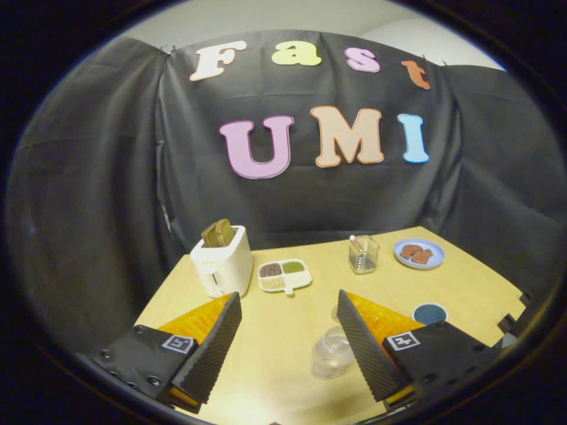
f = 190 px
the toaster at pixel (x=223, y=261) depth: 42.0 centimetres
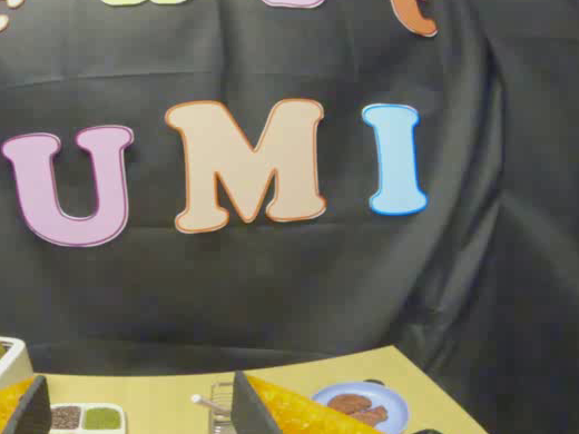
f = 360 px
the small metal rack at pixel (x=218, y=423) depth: 48.0 centimetres
